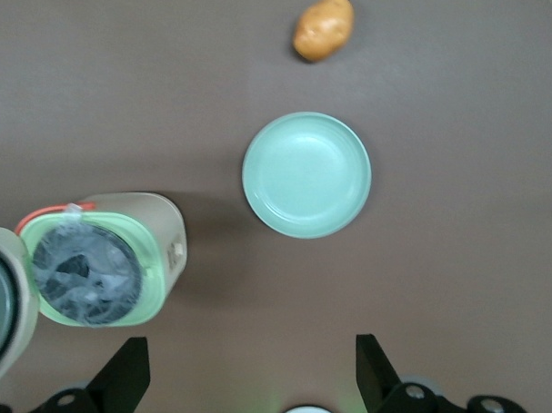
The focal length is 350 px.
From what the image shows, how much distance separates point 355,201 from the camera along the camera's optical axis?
1.869 ft

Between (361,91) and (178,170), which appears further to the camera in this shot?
(178,170)

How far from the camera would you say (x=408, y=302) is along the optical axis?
627 mm

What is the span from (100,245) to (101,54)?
310 millimetres

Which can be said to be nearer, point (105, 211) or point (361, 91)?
point (105, 211)

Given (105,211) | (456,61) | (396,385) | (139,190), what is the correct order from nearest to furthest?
1. (396,385)
2. (105,211)
3. (456,61)
4. (139,190)

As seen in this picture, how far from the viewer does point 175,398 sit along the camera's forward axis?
699 mm

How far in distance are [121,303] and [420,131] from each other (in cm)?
50.1

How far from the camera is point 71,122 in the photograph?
56.6 centimetres

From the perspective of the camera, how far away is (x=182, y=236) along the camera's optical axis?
562mm

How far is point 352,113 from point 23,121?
531 mm

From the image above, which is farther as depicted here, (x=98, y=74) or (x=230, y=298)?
(x=230, y=298)

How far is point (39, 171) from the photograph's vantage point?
1.927 feet

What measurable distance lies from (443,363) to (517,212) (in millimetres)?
312

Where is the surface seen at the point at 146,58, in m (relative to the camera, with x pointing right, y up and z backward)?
(-0.198, 0.227, -0.538)

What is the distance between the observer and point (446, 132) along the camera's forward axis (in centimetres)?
55.0

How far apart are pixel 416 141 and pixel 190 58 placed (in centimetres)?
37.5

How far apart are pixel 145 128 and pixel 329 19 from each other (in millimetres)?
323

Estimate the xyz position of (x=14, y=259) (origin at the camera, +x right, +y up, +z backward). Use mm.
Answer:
(-295, -59, -391)

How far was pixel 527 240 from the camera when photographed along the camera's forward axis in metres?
0.591

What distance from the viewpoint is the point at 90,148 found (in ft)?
1.887

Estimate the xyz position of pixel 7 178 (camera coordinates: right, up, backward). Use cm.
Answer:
(-45.6, 4.8, -59.2)

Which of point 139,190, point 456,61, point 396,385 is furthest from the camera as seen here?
point 139,190
